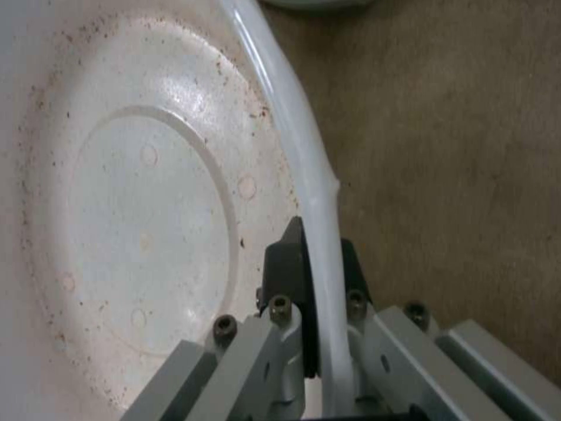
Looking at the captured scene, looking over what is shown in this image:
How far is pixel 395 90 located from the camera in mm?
668

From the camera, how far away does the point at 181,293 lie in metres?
0.171

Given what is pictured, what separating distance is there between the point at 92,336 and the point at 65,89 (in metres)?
0.117

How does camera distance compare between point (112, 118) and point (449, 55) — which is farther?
point (449, 55)

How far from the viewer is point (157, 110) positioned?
16.3 cm

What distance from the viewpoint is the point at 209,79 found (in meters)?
0.156

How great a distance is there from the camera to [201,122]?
0.160m

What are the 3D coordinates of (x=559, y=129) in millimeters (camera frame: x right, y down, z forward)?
(567, -124, 579)

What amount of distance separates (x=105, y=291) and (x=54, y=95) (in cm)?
9.4

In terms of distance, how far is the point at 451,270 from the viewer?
0.690 metres

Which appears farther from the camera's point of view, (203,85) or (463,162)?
(463,162)

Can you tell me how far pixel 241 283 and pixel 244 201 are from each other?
35 mm

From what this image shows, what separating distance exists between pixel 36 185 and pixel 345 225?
2.182 feet

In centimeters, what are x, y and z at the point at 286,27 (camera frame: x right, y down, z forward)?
(1.5, -34.8, 72.6)

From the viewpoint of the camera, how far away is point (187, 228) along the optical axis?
0.166 m

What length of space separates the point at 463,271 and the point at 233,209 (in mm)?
706

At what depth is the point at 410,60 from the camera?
0.648 metres

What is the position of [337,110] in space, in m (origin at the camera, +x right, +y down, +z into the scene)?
(0.143, -0.188, 0.721)

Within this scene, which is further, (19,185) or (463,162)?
(463,162)

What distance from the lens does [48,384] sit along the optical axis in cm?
17.9

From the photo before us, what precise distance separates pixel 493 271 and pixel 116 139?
78.2cm
